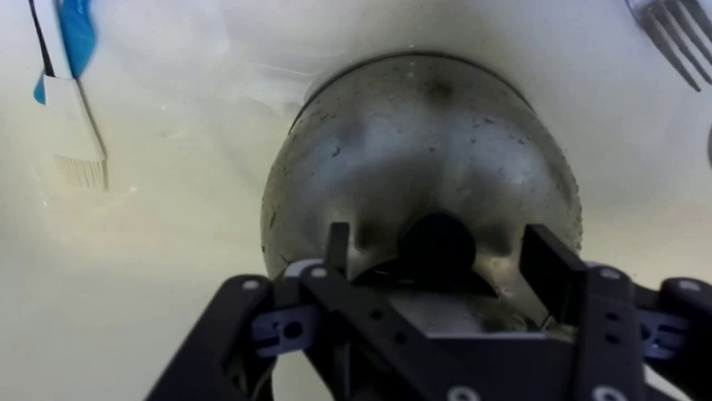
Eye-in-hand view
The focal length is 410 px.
Looking at this photo, what's the depth of the kettle @ (411, 145)?
1: 184 mm 2: 453 mm 3: 289 mm
Answer: 1
What's the camera depth reading for the white brush @ (75, 122)?
1: 133 mm 2: 62 mm 3: 621 mm 4: 288 mm
Answer: 4
From where this photo was taken, how far away is point (78, 351)?
1: 74 mm 2: 37 mm 3: 150 mm 4: 302 mm
Answer: 4
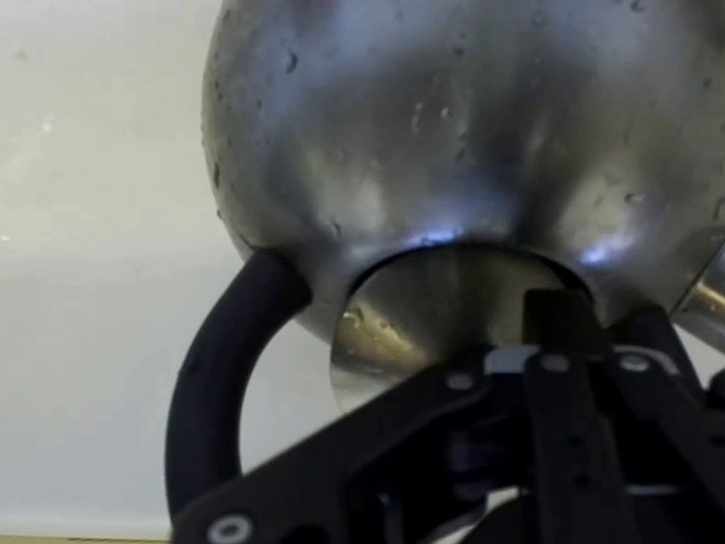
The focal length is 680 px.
Looking at this photo, what's the depth of the curved black handle @ (205, 393)?
1: 34 mm 2: 152 mm 3: 72 mm 4: 16 mm
Answer: 2
What's the camera depth reading for point (9, 399)?
1: 181 mm 2: 384 mm
Answer: 2
From where this photo was taken, how far away is point (636, 285)?
1: 407 mm 2: 255 mm 3: 160 mm 4: 650 mm
Answer: 3
